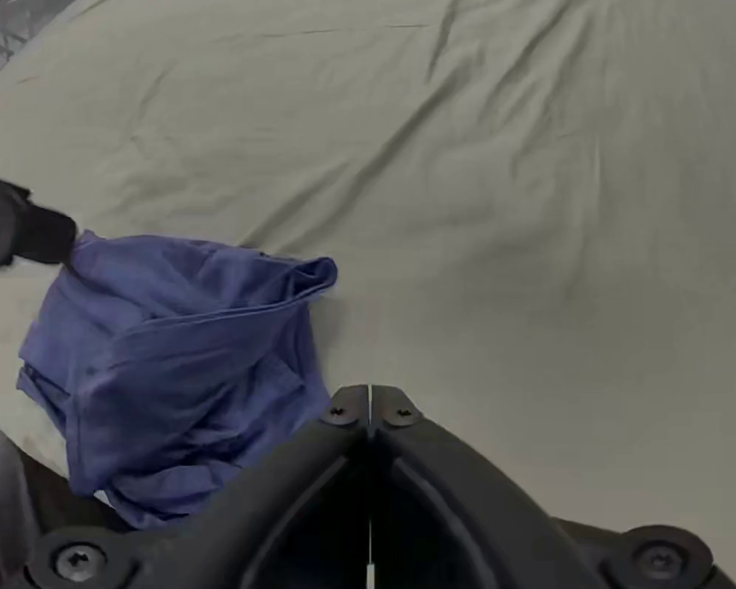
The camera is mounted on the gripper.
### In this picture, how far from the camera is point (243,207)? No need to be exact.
Around 14 inches.

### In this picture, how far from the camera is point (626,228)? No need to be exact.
Around 12 inches.

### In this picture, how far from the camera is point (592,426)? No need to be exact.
Around 9 inches.

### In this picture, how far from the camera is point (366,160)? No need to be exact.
Around 14 inches.

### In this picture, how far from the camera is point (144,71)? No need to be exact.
Around 21 inches.

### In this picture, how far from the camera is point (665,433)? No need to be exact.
Around 9 inches.

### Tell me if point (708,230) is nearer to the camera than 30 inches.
Yes.

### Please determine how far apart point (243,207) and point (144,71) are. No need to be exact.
Around 16 inches.

